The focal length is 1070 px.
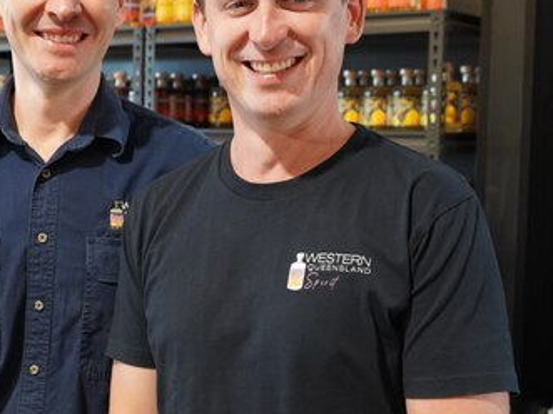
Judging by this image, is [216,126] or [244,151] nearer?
[244,151]

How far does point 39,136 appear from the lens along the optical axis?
6.13 feet

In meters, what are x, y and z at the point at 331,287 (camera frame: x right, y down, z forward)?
(0.07, 0.10, 1.37)

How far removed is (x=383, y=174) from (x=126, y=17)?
7.87 feet

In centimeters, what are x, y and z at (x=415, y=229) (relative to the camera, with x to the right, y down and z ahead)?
(17, 3, 136)

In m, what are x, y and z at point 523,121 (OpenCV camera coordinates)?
(0.67, -0.23, 3.00)

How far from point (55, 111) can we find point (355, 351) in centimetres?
77

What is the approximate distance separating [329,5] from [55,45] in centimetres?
53

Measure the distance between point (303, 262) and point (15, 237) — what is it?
634 millimetres

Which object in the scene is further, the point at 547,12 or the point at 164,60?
the point at 164,60

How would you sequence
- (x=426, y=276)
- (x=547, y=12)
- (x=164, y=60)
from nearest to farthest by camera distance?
(x=426, y=276) → (x=547, y=12) → (x=164, y=60)

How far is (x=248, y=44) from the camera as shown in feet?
4.68

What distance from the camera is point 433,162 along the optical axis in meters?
1.43

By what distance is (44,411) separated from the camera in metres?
1.75

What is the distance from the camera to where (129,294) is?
1.57m

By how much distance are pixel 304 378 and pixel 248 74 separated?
0.41 m

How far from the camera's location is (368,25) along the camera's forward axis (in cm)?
318

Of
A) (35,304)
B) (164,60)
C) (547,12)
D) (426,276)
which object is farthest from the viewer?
(164,60)

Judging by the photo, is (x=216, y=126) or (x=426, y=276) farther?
(x=216, y=126)

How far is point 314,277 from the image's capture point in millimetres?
1379

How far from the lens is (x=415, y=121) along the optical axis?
10.3ft

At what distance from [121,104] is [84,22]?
0.60ft

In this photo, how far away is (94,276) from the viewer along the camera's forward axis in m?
1.79
